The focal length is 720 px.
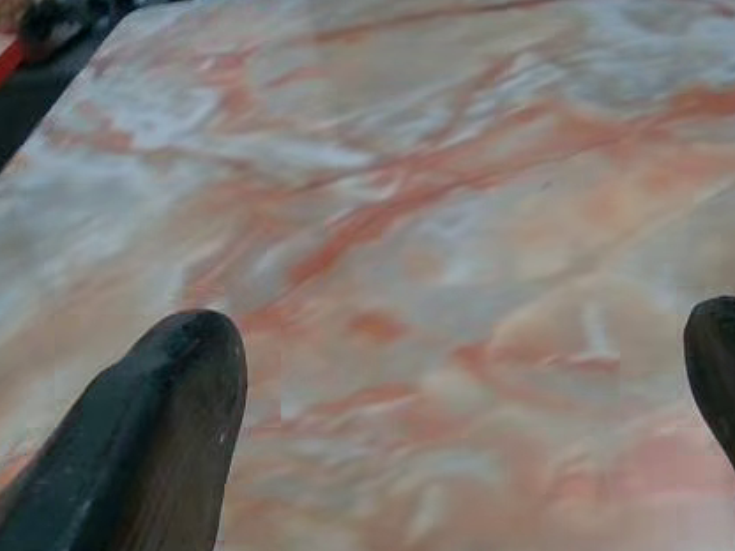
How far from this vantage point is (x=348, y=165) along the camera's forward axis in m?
0.414

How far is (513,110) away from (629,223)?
13.4 centimetres

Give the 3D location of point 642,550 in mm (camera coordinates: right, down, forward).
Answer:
(82, 82, 210)

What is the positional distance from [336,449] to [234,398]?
166mm

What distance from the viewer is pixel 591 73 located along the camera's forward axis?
46.1 centimetres

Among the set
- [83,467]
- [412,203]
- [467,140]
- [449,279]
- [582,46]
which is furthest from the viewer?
[582,46]

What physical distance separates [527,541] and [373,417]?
7.2 centimetres

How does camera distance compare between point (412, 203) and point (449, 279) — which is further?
point (412, 203)

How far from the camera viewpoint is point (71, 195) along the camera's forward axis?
438 millimetres

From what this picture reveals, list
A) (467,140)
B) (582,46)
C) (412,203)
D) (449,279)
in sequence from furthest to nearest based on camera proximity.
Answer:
(582,46)
(467,140)
(412,203)
(449,279)

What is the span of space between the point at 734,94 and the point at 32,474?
443mm

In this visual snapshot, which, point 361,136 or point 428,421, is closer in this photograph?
point 428,421

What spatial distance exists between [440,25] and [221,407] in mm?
530

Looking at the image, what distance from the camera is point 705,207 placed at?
333 millimetres

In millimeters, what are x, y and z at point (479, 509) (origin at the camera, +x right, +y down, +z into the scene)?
(36, 75, 229)

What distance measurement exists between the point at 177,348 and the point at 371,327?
0.724 ft

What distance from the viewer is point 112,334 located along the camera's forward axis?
0.327m

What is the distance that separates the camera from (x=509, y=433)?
250mm

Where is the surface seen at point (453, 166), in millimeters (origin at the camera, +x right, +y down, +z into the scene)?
(48, -60, 395)

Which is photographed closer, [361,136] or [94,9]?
[361,136]

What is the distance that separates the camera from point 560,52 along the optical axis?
496mm

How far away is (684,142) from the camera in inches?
14.95

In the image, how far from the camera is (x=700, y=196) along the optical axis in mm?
340
